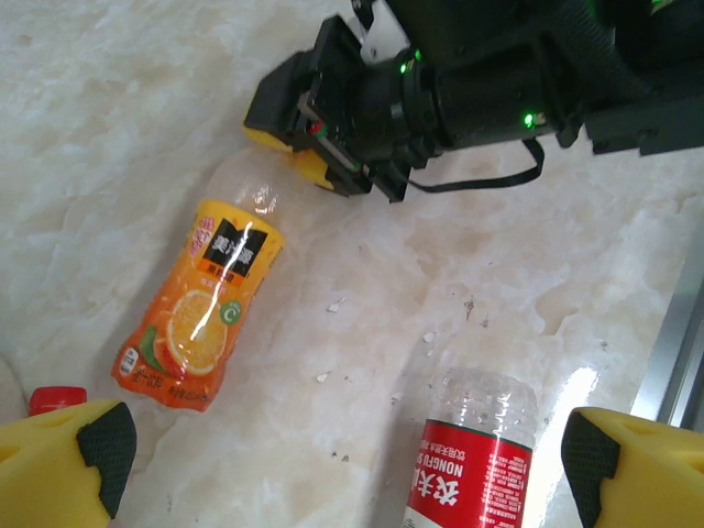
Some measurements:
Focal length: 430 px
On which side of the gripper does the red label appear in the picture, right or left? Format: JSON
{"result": "right"}
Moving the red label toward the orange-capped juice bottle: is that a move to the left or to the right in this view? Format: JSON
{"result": "left"}
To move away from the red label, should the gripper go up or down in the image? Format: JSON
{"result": "up"}
